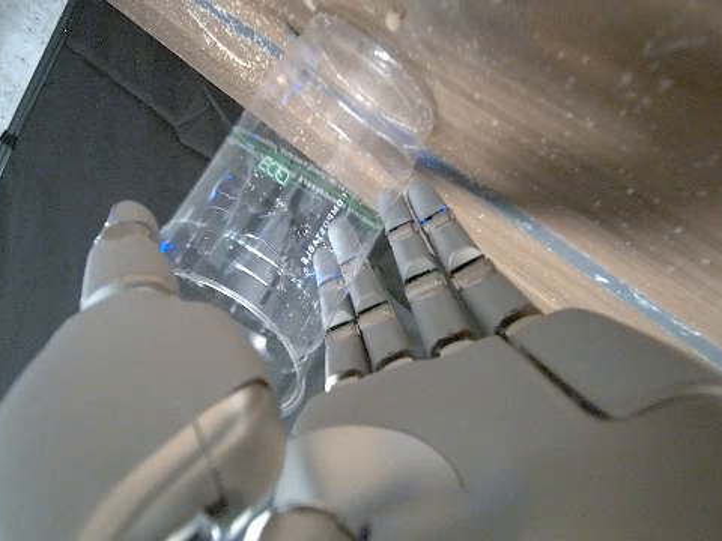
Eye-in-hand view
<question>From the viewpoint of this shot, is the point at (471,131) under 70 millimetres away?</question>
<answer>No</answer>
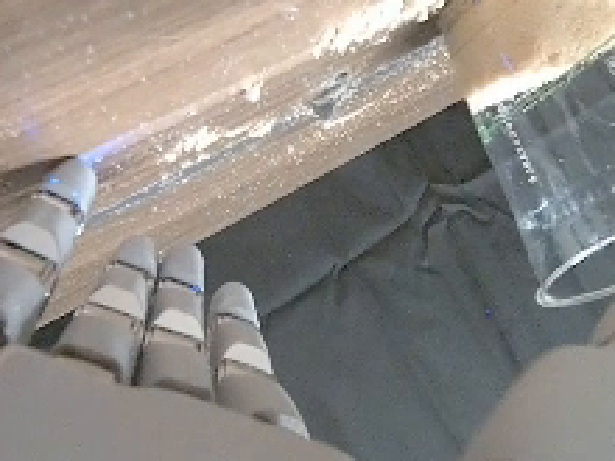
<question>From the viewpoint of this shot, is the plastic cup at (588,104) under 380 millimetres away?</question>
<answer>Yes</answer>
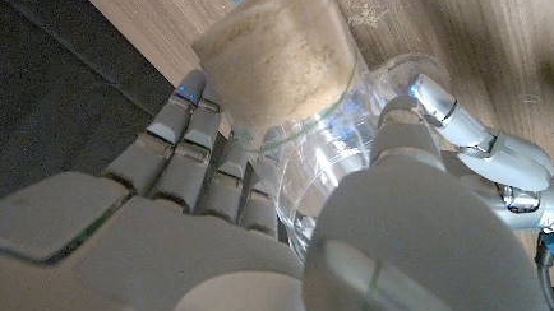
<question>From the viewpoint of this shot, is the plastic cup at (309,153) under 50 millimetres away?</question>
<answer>No</answer>
